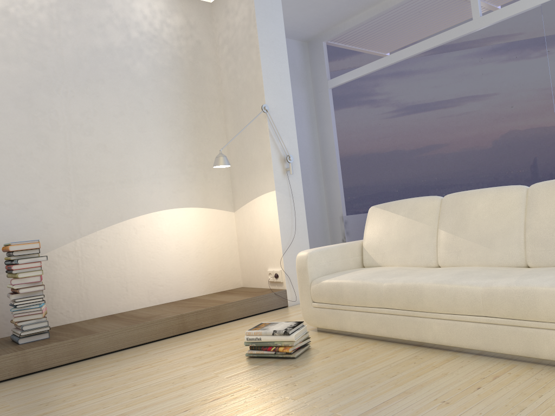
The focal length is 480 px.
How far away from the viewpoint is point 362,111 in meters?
10.6

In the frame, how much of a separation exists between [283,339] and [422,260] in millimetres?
1148

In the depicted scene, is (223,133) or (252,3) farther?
(223,133)

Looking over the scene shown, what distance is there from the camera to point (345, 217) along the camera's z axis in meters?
7.35

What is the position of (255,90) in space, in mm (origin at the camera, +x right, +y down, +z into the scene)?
(-210, -1124, 4606)

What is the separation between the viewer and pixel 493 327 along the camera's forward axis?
93.1 inches

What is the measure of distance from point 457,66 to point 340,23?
4380mm

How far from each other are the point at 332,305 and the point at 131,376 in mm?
1321

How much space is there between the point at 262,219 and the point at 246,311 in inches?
37.3

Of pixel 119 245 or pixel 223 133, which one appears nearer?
pixel 119 245

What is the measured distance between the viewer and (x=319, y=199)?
749cm

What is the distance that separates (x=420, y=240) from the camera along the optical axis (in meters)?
3.31

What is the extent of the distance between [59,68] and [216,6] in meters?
1.80

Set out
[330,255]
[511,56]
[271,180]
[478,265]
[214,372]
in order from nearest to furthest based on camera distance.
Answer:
[214,372] → [478,265] → [330,255] → [271,180] → [511,56]

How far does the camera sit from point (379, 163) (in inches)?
415

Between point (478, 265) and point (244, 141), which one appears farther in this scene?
point (244, 141)

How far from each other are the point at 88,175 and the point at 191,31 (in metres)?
1.87

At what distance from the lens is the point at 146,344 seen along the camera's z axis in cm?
355

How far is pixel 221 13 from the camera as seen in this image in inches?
195

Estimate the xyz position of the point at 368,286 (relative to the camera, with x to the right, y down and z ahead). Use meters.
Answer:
(0.56, 0.48, 2.96)

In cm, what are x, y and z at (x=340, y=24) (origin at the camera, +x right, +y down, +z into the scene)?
(92, -270, 706)

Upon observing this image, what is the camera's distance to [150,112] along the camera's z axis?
14.9 ft

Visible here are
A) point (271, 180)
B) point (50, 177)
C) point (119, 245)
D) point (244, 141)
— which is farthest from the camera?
point (244, 141)
